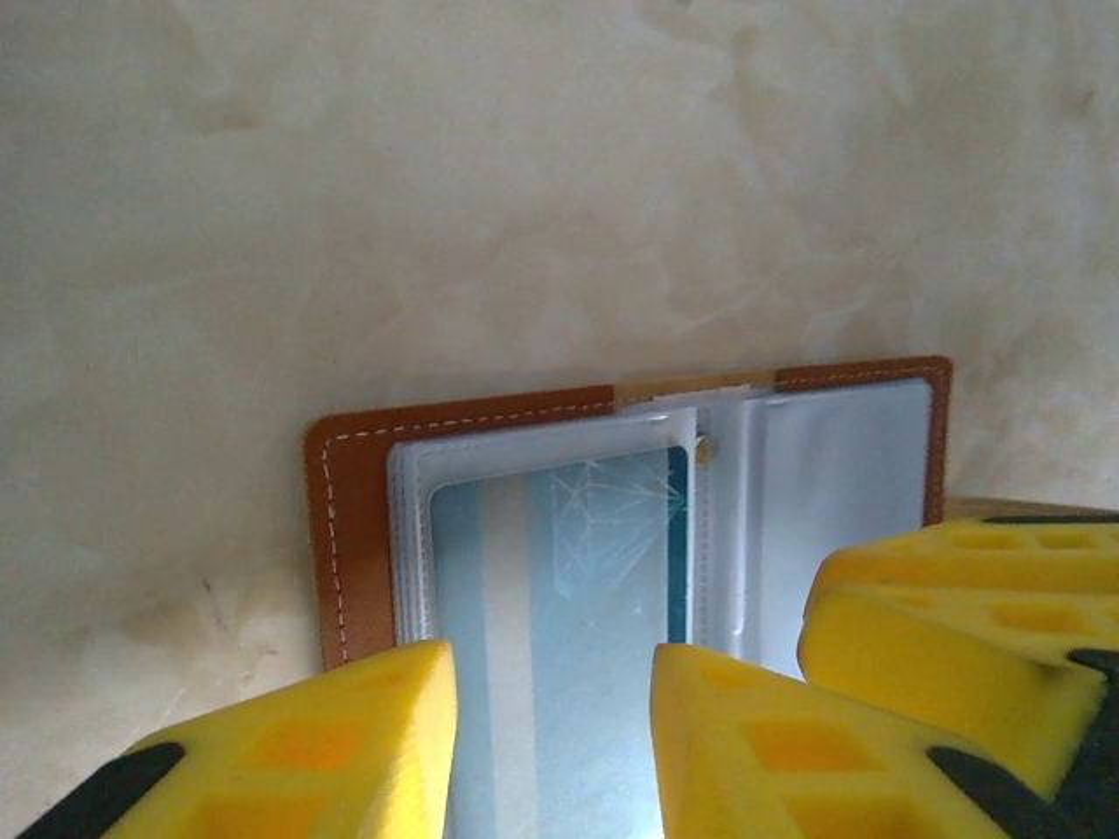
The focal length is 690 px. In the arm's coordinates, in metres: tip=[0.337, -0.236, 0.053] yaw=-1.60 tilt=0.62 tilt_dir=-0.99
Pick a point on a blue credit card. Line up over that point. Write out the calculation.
Blue credit card: pixel (562, 563)
Spot straight below the gripper: (472, 610)
Offset right in the picture ≈ 0.017 m
Offset up in the picture ≈ 0.005 m
Picture right, in the arm's axes = (cos(yaw), sin(yaw)) = (cos(-1.60), sin(-1.60)) = (-0.029, -1.000)
Picture up, in the arm's axes = (-sin(yaw), cos(yaw)) = (1.000, -0.029)
Move = offset right * picture right + offset up * picture up = 0.017 * (-0.029, -1.000) + 0.005 * (1.000, -0.029) = (0.005, -0.017) m
New position = tip + move = (0.337, -0.236) + (0.005, -0.017) = (0.342, -0.253) m
Distance to move = sqrt(0.005^2 + (-0.017)^2) = 0.018 m
Lined up before moving (within 0.02 m)? 0.018 < 0.02, so yes
